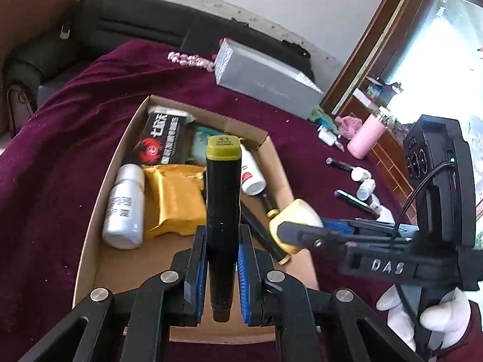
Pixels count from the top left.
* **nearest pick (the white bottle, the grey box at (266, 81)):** The white bottle
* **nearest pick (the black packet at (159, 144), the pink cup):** The black packet
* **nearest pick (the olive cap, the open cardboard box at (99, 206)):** The olive cap
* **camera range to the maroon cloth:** 164mm
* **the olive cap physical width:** 13mm
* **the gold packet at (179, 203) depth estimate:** 195mm
